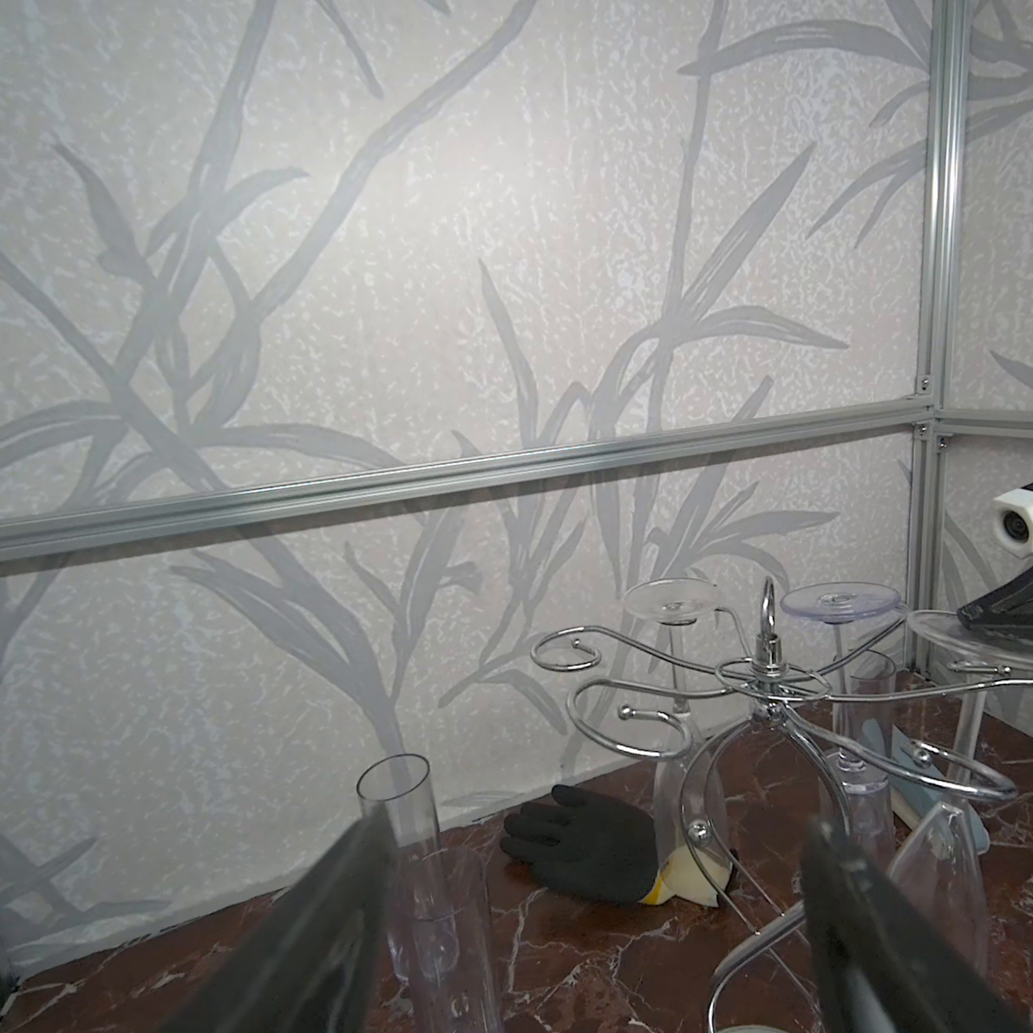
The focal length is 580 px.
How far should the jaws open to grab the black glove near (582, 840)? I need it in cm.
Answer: 11.1 cm
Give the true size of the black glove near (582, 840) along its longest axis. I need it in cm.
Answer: 17.5 cm
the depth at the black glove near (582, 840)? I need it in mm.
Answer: 603 mm
